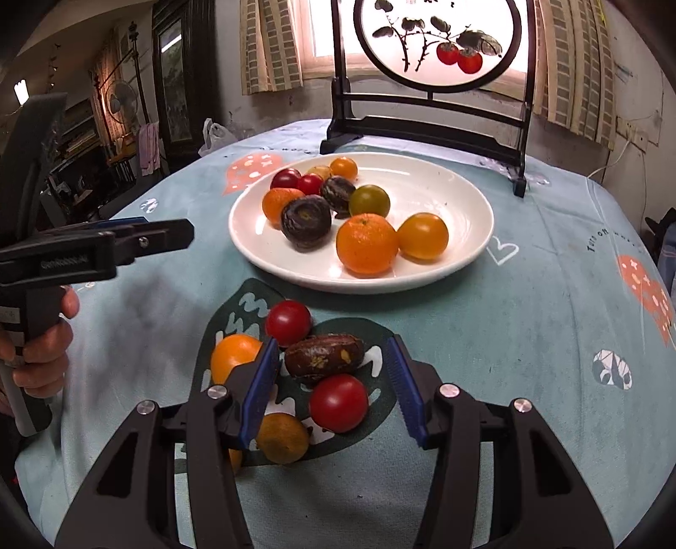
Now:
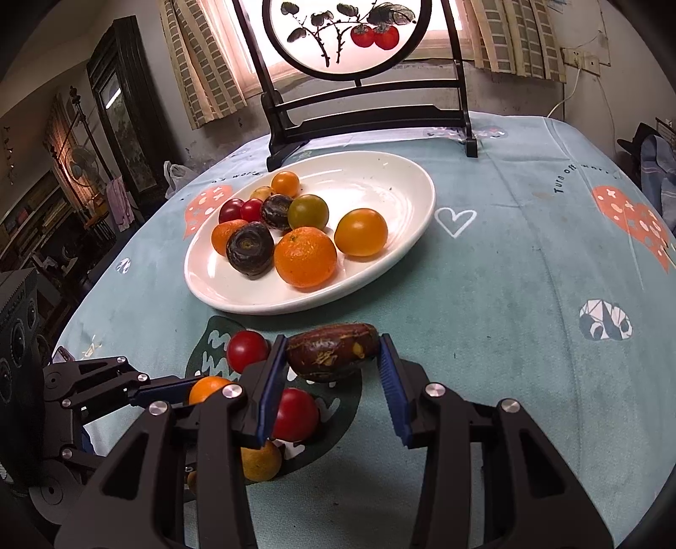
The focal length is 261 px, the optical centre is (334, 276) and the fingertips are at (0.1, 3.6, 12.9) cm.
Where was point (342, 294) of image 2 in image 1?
[394, 289]
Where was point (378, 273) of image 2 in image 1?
[433, 278]
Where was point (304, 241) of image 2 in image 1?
[375, 227]
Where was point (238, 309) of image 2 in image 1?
[289, 275]
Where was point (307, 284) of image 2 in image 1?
[364, 269]
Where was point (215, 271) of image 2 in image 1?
[262, 233]
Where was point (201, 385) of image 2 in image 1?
[228, 344]
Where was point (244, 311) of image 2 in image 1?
[295, 279]
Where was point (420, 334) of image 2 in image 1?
[461, 344]
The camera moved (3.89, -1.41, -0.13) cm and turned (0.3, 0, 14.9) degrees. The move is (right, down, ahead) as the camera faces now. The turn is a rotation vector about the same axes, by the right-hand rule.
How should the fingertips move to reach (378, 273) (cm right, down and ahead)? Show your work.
Match in image 1: (433, 278)
Lens distortion: too large to triangulate
Depth by eye ≈ 15.7 cm
Right of the camera = (x − centre x) × depth / focal length = (378 − 334) × 15.7 / 261 = 2.6 cm
Down from the camera = (y − centre y) × depth / focal length = (273 − 276) × 15.7 / 261 = -0.2 cm
From the fingertips = (right, down, depth) − fingertips = (2.6, -0.2, 15.7) − (0.1, 3.6, 12.9) = (2.5, -3.8, 2.8) cm
Between the fingers? no
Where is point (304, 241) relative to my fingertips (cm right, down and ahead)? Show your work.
Match in image 1: (375, 227)
Lens distortion: small
Corrected for the turn = (375, 227) rotated by (-0.3, 0, -14.9) degrees = (361, 220)
Shift in x = 361 − 304 = 57 px
Pixels from centre = 361 − 334 = 27 px
Depth = (focal length × move right − pixels from centre × move ahead) / shift = (261 × 3.89 − 27 × (-0.13)) / 57 = (1015.29 − (-3.51)) / 57 = 1018.8 / 57 = 17.9 cm
Right of the camera = (x − centre x) × depth / focal length = (304 − 334) × 17.9 / 261 = -2.1 cm
Down from the camera = (y − centre y) × depth / focal length = (241 − 276) × 17.9 / 261 = -2.4 cm
From the fingertips = (right, down, depth) − fingertips = (-2.1, -2.4, 17.9) − (0.1, 3.6, 12.9) = (-2.2, -6.0, 5.0) cm
Between the fingers? no
